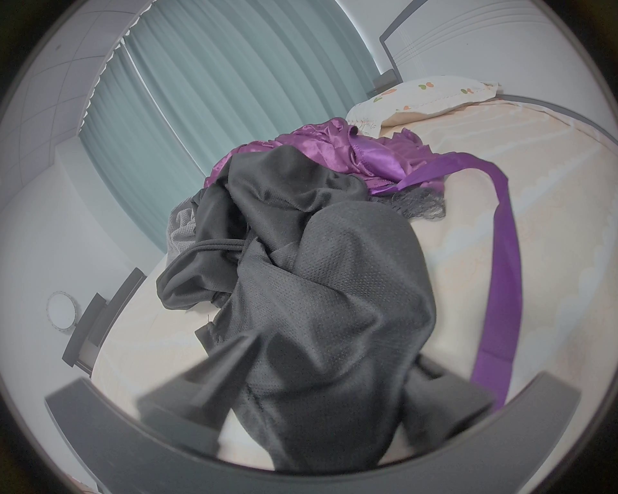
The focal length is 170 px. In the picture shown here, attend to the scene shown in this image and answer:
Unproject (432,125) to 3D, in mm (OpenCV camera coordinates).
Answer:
(261, -257, 251)

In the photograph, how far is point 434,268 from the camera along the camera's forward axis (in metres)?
0.080

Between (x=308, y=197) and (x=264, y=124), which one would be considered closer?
(x=308, y=197)

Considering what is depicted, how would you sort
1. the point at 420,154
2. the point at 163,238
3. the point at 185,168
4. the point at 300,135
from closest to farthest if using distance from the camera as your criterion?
1. the point at 420,154
2. the point at 300,135
3. the point at 185,168
4. the point at 163,238

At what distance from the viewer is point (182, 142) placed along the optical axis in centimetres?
115.5

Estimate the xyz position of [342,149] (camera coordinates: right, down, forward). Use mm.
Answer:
(38, -110, 170)

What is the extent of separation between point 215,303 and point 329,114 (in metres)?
1.419

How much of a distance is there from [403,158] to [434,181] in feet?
0.147

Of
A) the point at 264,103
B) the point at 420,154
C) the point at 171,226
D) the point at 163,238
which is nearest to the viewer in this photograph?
the point at 420,154

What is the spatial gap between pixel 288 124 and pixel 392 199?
135.8cm

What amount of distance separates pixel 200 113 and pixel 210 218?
1593mm

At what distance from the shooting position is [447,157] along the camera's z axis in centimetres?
11.9

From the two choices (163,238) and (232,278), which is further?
(163,238)

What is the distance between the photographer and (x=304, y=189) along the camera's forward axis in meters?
0.157

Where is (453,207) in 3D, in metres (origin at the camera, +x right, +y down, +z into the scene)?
(0.107, -0.029, 0.097)

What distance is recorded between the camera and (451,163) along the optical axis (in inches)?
4.51

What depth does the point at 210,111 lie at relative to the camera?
1.007 m

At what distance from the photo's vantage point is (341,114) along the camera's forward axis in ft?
3.440

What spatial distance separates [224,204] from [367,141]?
7.04 inches

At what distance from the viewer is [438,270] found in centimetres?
7.7

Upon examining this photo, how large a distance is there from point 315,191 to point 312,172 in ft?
0.089

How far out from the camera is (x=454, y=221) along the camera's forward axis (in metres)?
0.090

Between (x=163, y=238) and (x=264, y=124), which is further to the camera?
(x=163, y=238)
